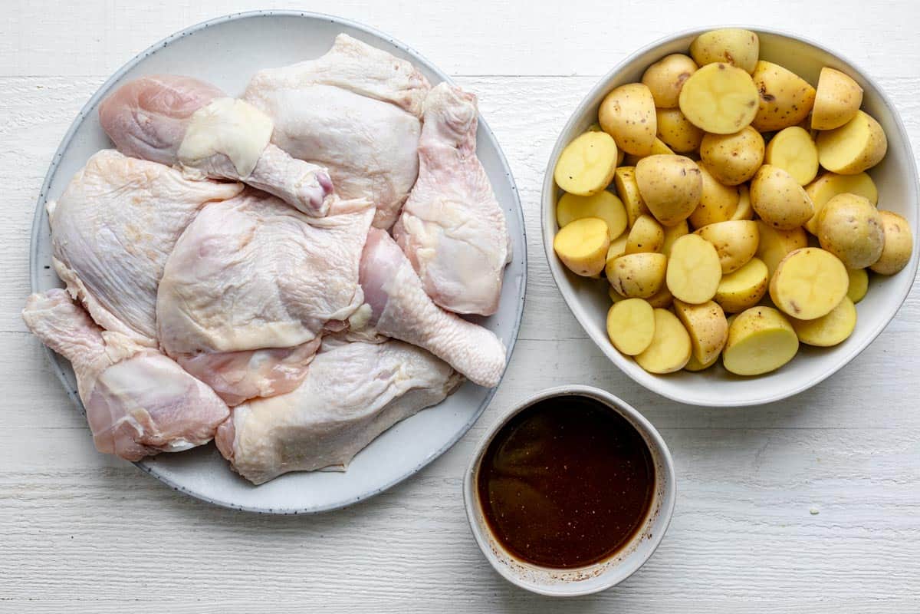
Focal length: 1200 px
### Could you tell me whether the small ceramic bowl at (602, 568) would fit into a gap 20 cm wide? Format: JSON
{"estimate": true}

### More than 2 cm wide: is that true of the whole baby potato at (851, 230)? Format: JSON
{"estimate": true}

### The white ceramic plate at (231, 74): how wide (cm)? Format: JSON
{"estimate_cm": 28}

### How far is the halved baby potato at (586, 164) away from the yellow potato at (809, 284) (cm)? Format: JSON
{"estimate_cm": 14}

